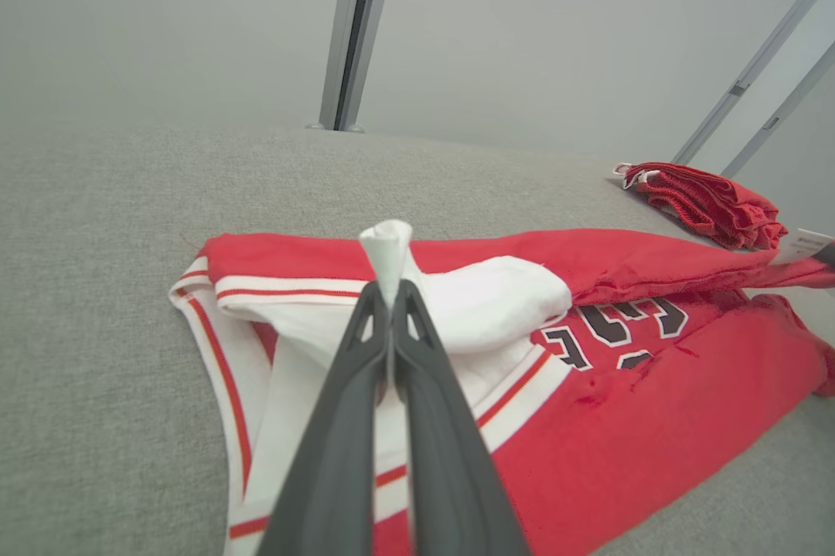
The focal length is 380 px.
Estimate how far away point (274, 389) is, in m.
0.154
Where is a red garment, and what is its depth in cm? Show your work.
Location: (721, 209)
Edge pixels: (693, 231), (719, 175)
Size in the image = √((719 - 693)² + (231 - 175)²) = 62 px
Actual size ≈ 6.2 cm
Distance from the camera = focal length × actual size / size in the image = 380 × 6.2 / 62 = 38.0 cm
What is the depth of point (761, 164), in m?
1.020
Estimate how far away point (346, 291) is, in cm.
16.5
